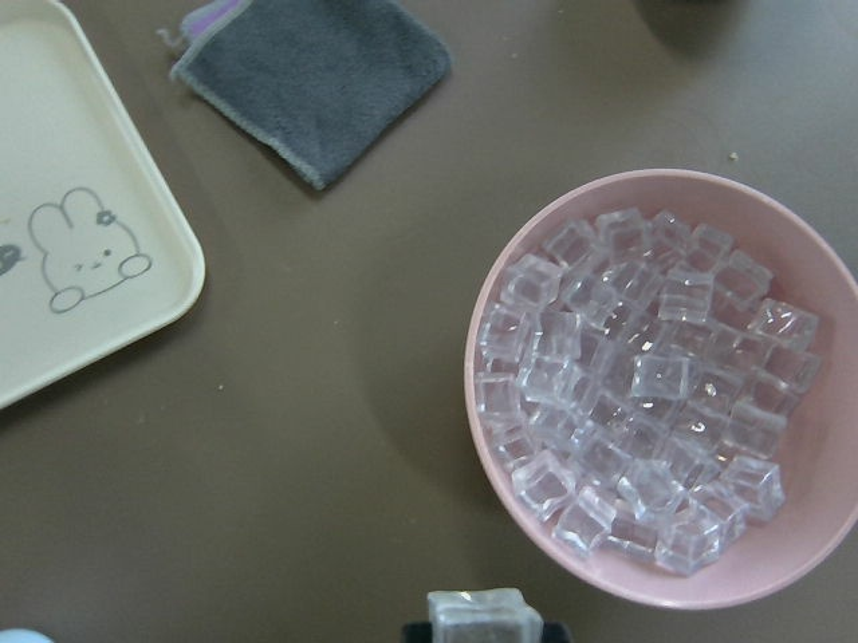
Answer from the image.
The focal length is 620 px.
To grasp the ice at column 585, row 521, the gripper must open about 0.02 m.
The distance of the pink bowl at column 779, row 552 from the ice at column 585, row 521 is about 0.09 m.
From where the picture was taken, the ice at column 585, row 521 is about 0.29 m away.
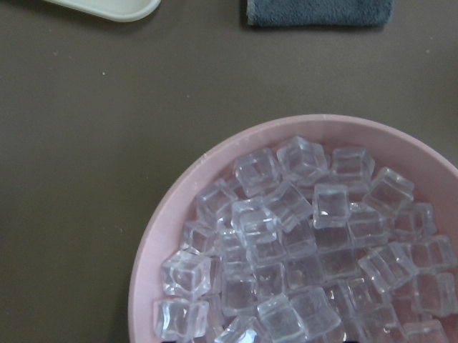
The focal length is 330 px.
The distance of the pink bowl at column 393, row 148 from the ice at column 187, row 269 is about 0.14 m.
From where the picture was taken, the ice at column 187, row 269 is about 0.19 m away.
